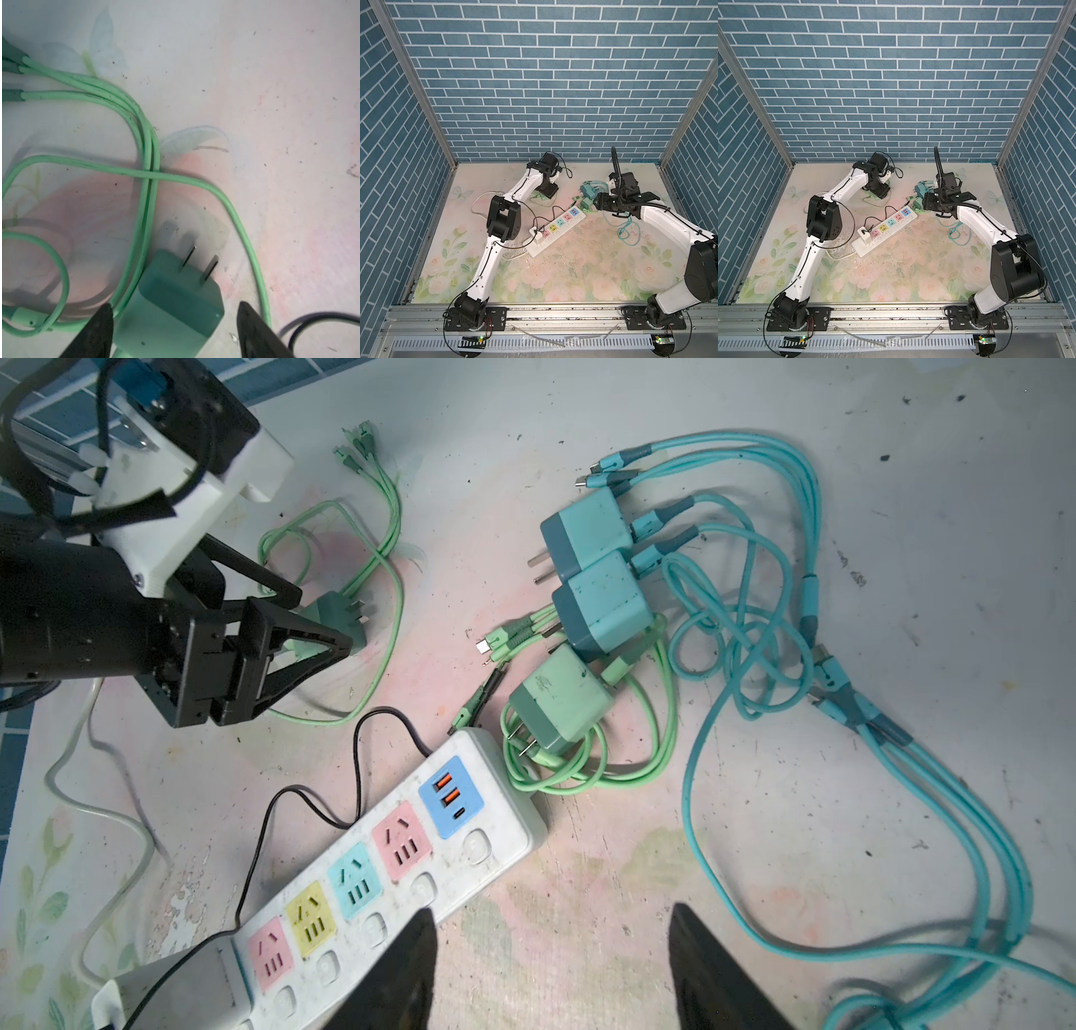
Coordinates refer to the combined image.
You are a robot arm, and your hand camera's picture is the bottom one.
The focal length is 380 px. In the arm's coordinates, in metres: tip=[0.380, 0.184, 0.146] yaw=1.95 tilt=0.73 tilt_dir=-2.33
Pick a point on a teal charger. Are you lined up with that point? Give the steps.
Teal charger: pixel (608, 605)
Where the gripper would land if lowered vertically: (623, 845)
Offset right in the picture ≈ 0.003 m
Offset up in the picture ≈ 0.119 m
Picture right, in the arm's axes = (cos(yaw), sin(yaw)) = (cos(1.95), sin(1.95)) = (-0.370, 0.929)
Picture up, in the arm's axes = (-sin(yaw), cos(yaw)) = (-0.929, -0.370)
Move = offset right × picture right + offset up × picture up = 0.003 × (-0.370, 0.929) + 0.119 × (-0.929, -0.370) = (-0.112, -0.041) m
New position = tip + move = (0.380, 0.184) + (-0.112, -0.041) = (0.268, 0.143) m
Distance to move = √((-0.112)² + (-0.041)²) = 0.119 m
Lined up (within 0.02 m)? 0.119 ≥ 0.02, so no
